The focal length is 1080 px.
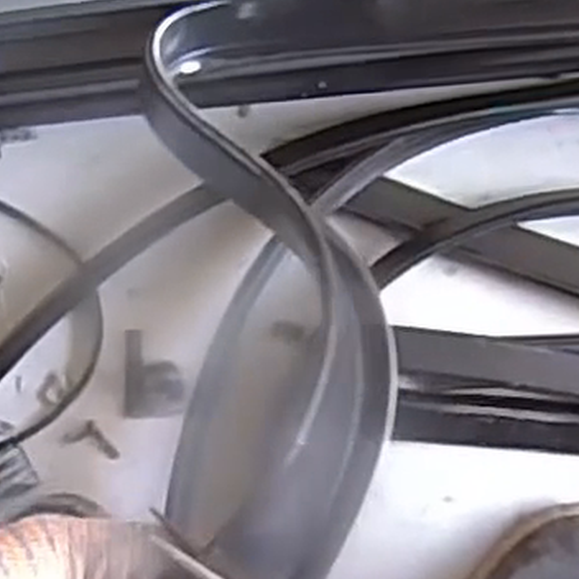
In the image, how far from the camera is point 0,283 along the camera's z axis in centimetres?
67.9

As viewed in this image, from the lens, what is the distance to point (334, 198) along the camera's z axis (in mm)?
659

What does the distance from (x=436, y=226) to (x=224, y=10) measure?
0.236m

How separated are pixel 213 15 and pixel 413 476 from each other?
33.2 centimetres

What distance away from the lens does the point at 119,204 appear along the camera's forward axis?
69.5 centimetres

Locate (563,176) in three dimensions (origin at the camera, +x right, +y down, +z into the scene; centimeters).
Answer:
(16.6, -7.0, 67.9)

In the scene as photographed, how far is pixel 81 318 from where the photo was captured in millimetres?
676

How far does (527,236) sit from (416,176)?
7.4 centimetres

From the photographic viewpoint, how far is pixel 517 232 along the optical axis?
2.195 ft

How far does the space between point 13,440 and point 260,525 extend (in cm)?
40.7

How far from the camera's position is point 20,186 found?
678 mm

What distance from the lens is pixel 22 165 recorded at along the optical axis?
26.83 inches

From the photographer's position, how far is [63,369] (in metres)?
0.677

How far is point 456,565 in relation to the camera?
26.29 inches

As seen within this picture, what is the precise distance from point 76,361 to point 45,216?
94 millimetres

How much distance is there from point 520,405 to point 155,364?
218mm

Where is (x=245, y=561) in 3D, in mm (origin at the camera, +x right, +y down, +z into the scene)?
(-12, 73, 299)

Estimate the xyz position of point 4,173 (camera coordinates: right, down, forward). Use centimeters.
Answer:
(-18.3, -7.4, 67.8)
